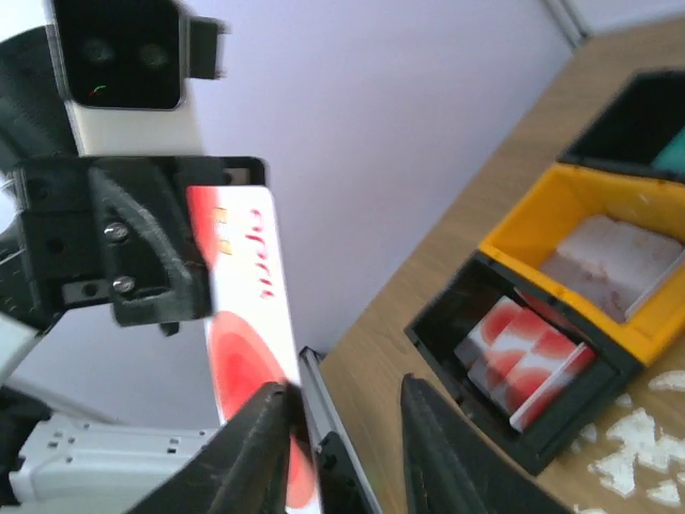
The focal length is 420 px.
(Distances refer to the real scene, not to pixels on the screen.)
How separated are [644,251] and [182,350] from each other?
0.646 m

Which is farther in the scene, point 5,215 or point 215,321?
point 5,215

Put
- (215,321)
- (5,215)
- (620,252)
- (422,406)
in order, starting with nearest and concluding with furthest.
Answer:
(422,406)
(215,321)
(620,252)
(5,215)

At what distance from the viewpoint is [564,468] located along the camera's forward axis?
0.333 meters

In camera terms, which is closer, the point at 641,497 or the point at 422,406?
the point at 422,406

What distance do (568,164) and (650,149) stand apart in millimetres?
87

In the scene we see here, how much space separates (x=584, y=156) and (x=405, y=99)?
0.338 meters

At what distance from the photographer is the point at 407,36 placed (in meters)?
0.645

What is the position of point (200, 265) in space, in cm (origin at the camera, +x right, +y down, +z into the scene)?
(-4.0, 0.2, 11.6)

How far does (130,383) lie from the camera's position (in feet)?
2.247

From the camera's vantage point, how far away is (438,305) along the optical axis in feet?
1.519

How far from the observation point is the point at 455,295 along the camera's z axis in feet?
1.519

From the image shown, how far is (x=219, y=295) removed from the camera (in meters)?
0.113

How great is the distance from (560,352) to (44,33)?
0.426 meters

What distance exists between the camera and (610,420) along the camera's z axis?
0.329 metres

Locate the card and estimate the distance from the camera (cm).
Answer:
[244, 311], 10.3 cm

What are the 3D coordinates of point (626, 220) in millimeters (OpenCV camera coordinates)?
(271, -37, 397)

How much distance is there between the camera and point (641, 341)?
0.308m
